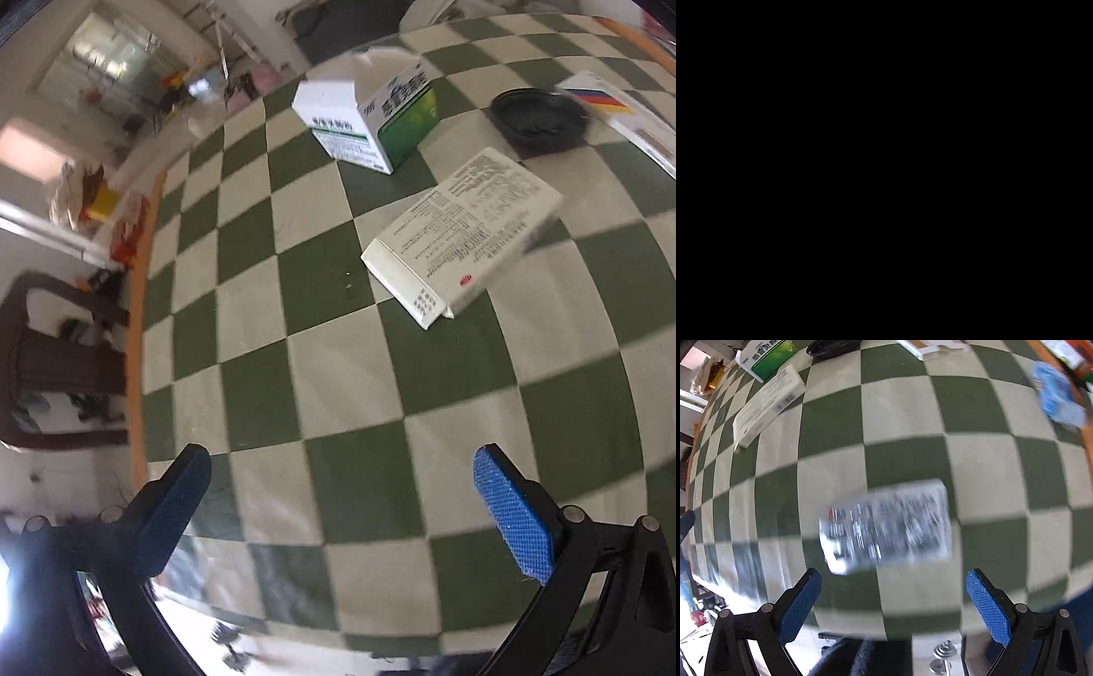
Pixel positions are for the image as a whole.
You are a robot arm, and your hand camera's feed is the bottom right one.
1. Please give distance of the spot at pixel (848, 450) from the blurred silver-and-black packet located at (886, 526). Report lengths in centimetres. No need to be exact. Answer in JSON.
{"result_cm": 8}
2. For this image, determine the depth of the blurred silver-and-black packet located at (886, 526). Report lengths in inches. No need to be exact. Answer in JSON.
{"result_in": 6}
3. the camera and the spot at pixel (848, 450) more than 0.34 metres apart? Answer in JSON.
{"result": false}
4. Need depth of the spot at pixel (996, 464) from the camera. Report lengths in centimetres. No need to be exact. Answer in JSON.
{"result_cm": 14}
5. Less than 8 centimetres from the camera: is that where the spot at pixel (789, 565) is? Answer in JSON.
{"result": false}
